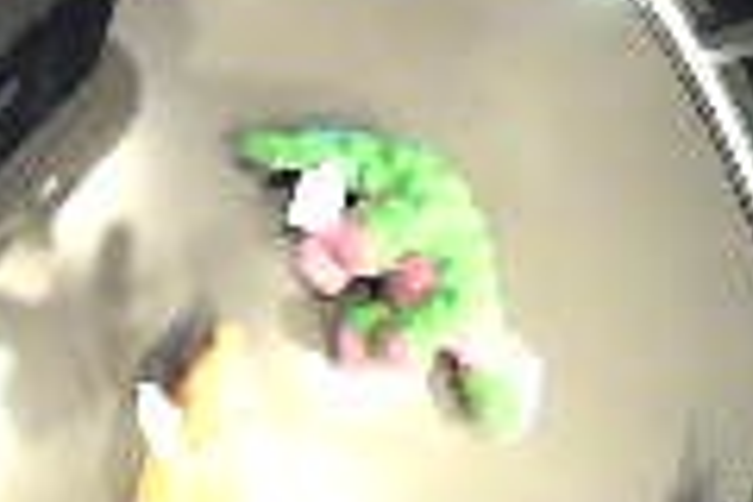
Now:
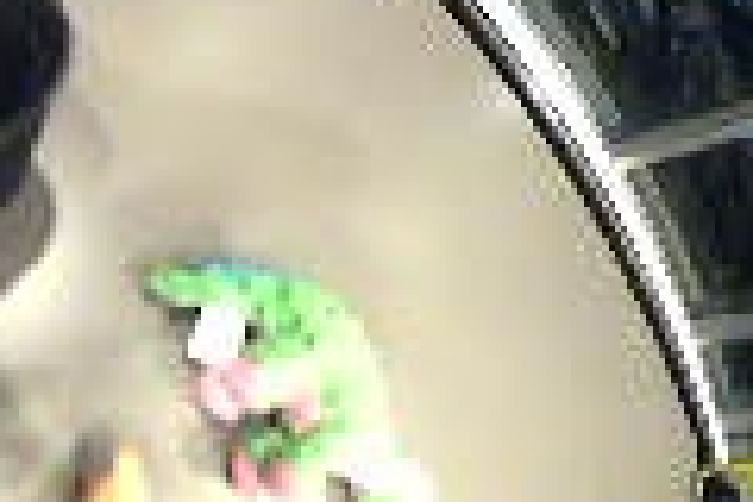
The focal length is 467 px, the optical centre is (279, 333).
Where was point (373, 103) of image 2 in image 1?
out of view
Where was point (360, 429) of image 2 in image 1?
[468, 301]
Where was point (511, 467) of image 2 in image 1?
[614, 358]
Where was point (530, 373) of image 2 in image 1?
[635, 259]
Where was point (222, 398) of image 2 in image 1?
[325, 266]
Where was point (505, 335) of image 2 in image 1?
[610, 216]
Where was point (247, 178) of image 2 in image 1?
[339, 40]
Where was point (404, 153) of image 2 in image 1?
[501, 18]
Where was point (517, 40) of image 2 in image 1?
out of view
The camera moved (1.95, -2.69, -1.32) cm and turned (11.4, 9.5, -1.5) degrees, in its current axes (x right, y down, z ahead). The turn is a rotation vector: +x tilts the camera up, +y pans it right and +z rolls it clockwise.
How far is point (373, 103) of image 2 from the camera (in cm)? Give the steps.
Match in image 1: out of view, so can't triangulate
Estimated depth ≈ 45.1 cm
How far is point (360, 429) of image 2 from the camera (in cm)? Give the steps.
Match in image 1: (468, 301)
Lens distortion: too large to triangulate
Estimated depth ≈ 31.8 cm
